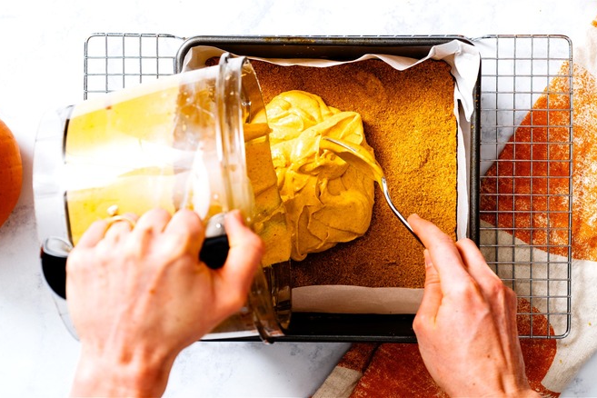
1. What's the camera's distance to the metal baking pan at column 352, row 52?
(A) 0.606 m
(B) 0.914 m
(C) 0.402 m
A
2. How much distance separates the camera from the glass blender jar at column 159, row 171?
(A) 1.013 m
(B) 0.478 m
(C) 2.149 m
B
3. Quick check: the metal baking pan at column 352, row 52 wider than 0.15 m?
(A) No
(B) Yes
B
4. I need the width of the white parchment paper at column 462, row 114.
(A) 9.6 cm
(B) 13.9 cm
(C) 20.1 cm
C
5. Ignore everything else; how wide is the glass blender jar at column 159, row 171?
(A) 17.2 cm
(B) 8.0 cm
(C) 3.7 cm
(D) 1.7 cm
A
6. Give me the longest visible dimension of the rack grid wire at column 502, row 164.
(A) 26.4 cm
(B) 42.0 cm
B
